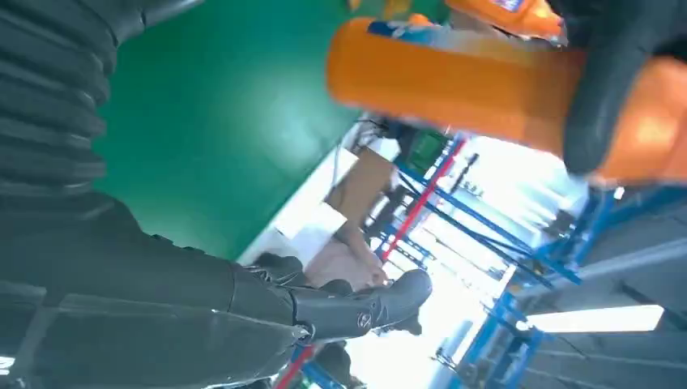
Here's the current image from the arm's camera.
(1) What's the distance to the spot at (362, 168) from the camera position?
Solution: 103.5 cm, roughly.
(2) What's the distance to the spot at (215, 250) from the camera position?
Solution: 65.6 cm, roughly.
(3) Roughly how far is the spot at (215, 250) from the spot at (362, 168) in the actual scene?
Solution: 51.5 cm
